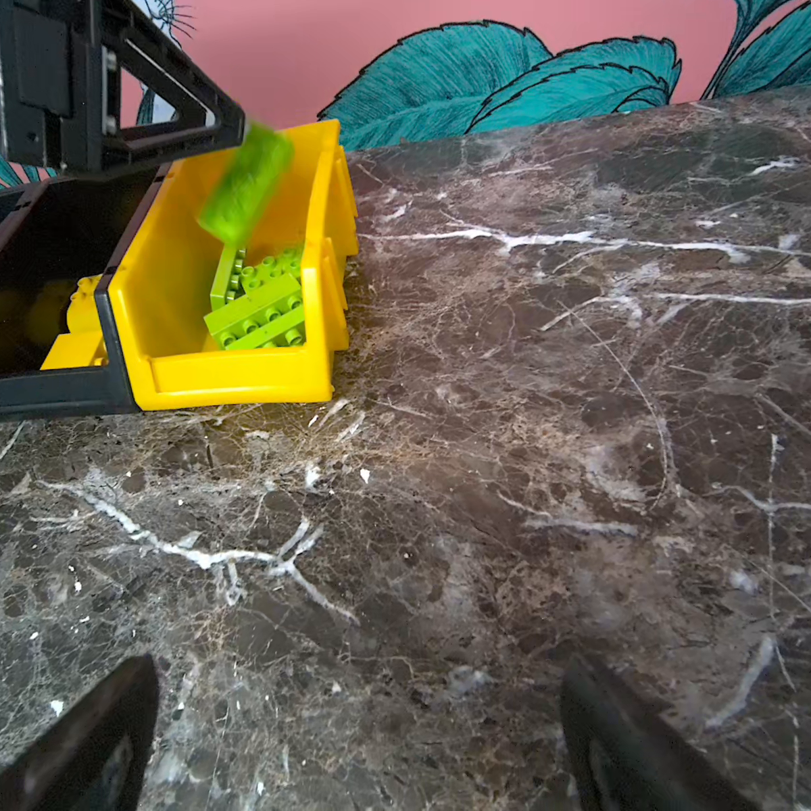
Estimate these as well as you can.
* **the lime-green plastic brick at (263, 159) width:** 30 mm
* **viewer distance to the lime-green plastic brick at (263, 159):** 281 mm
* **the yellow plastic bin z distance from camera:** 262 mm
